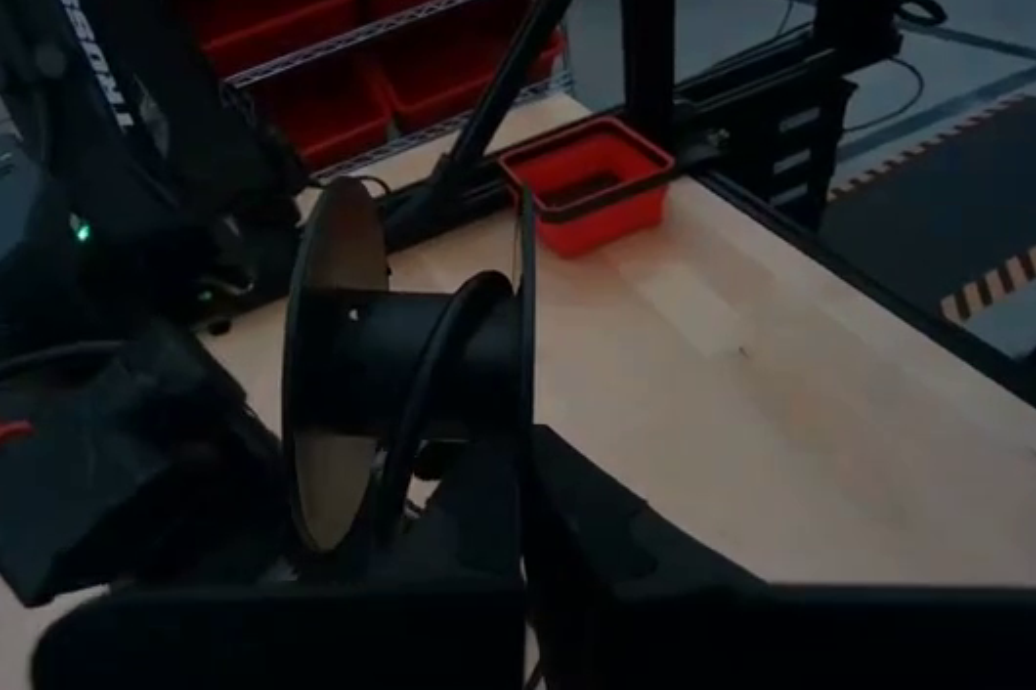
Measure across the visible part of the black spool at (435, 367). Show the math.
Physical size ≈ 4.3 cm
Opposite edges: (284, 364), (532, 370)
Size in the image = √((532 − 284)² + (370 − 364)²) = 248 px
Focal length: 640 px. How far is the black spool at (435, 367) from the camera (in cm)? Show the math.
Distance = focal length × physical size ÷ size in the image = 640 × 4.3 ÷ 248 = 11.1 cm
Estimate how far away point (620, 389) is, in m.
0.404
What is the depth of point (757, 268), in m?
0.455
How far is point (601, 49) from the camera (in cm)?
254.8
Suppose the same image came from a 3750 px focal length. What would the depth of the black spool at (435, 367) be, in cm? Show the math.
Distance = focal length × physical size ÷ size in the image = 3750 × 4.3 ÷ 248 = 65.0 cm
